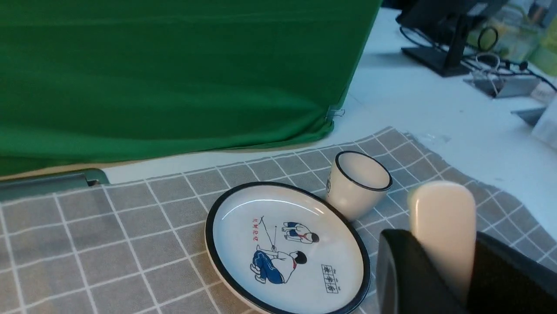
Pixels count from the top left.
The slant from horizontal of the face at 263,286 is 3°.
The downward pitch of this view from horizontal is 34°.
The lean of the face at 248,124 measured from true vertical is 3°.
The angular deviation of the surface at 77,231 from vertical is 89°.
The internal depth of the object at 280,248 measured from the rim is 0.020 m.
